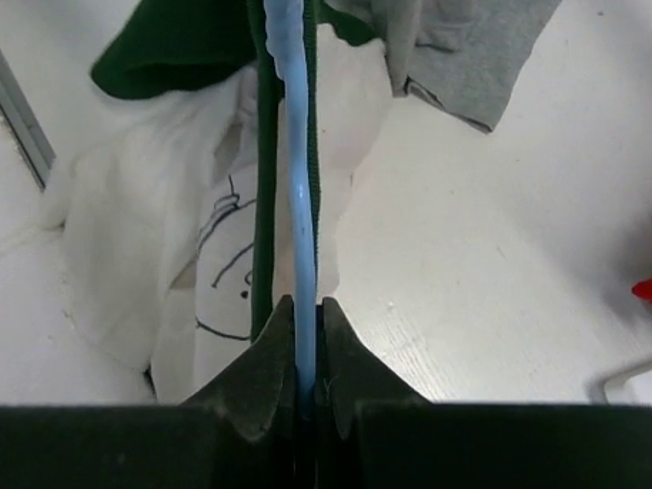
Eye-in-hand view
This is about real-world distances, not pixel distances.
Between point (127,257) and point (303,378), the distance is 35.5 cm.
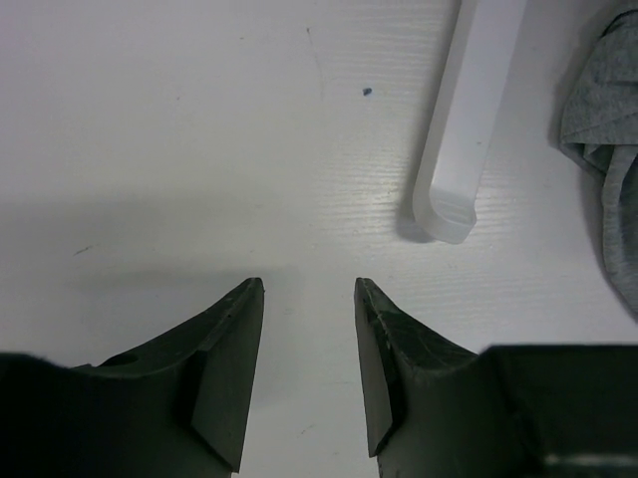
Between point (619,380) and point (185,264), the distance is 20.9 cm.
